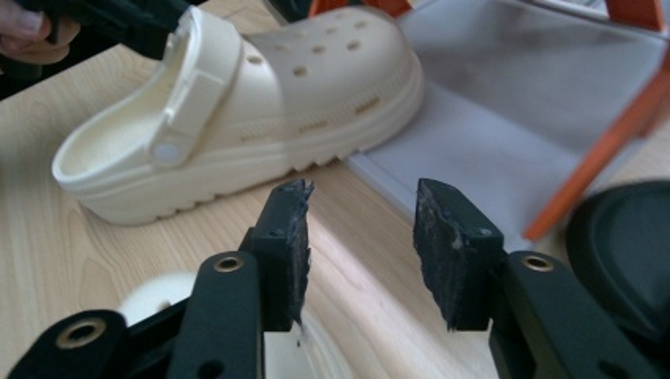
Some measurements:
In three-dimensional space, how far apart are the spot at (473,150) and the spot at (105,243) in centimetres? Answer in JSON.
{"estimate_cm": 26.7}

The spot at (19,315) or the spot at (108,359): which one is nearer the camera? Answer in JSON.
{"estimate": "spot at (108,359)"}

how far away is the spot at (119,204) from the camera in this shot
Answer in centimetres. Answer in JSON.
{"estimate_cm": 22.9}

Which is further into the scene, the spot at (105,243) or the spot at (575,193)? Answer in JSON.
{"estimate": "spot at (105,243)"}

